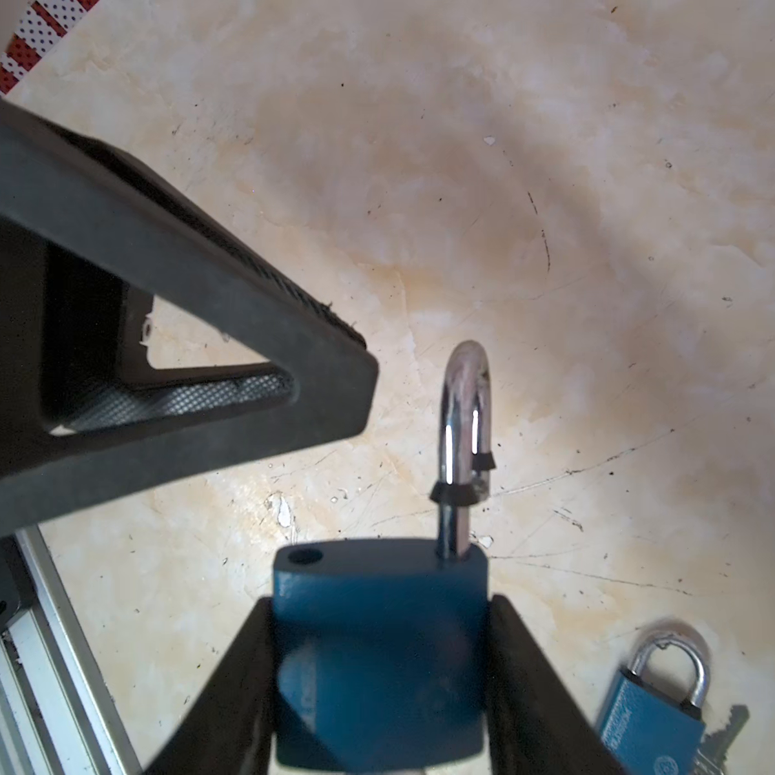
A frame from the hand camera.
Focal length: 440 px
Operator: Turn the image upside down: which of the silver shackle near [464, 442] or the blue padlock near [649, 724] would now appear higher?
Options: the blue padlock | the silver shackle
Robot: the blue padlock
Operator: Coming at the blue padlock from the side opposite the gripper: is that from the left or right in the image?
Options: right | left
Robot: right
Operator: To extend this photo's scene beyond the blue padlock, continuing away from the gripper, should I add canvas on the left or right edge?
Options: left | right
Robot: right
